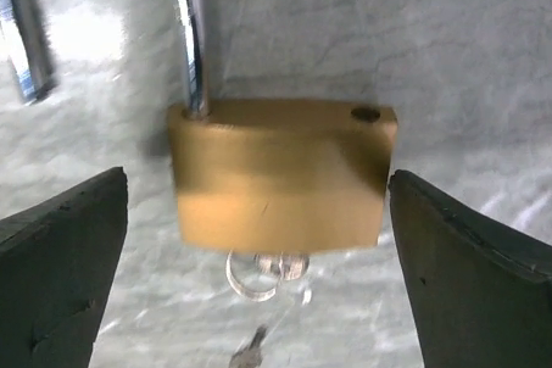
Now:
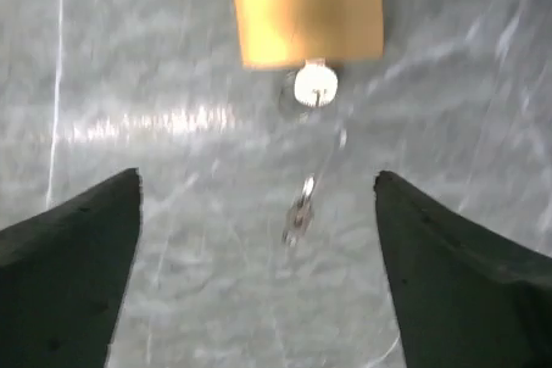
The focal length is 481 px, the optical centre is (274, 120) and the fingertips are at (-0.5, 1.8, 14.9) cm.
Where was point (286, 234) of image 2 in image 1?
out of view
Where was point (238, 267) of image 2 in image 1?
out of view
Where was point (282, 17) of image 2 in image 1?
[244, 199]
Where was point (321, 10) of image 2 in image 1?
[300, 196]
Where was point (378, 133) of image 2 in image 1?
[350, 294]
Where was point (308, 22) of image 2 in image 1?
[282, 208]
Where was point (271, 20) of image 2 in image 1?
[227, 200]
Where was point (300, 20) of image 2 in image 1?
[270, 205]
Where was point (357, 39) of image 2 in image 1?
[347, 231]
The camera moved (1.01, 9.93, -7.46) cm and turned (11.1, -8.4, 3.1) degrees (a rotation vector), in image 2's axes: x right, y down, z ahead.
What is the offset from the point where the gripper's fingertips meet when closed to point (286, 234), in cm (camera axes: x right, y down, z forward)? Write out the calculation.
Same point in image 1: out of view, so can't triangulate
Depth by eye ≈ 27.8 cm
Right of the camera = (x − centre x) × depth ÷ focal length = (286 − 274) × 27.8 ÷ 481 = 0.7 cm
Down from the camera = (y − centre y) × depth ÷ focal length = (234 − 120) × 27.8 ÷ 481 = 6.6 cm
Offset = (right, down, depth) − fingertips = (0.7, 6.6, 27.8) − (-0.5, 1.8, 14.9) = (1.2, 4.8, 12.9) cm
Would the fingertips close on that exact spot? no
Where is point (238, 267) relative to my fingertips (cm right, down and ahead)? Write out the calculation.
Same point in image 1: out of view, so can't triangulate
Depth by eye ≈ 29.0 cm
Right of the camera = (x − centre x) × depth ÷ focal length = (238 − 274) × 29.0 ÷ 481 = -2.2 cm
Down from the camera = (y − centre y) × depth ÷ focal length = (267 − 120) × 29.0 ÷ 481 = 8.9 cm
Offset = (right, down, depth) − fingertips = (-2.2, 8.9, 29.0) − (-0.5, 1.8, 14.9) = (-1.7, 7.1, 14.1) cm
Would the fingertips close on that exact spot? no
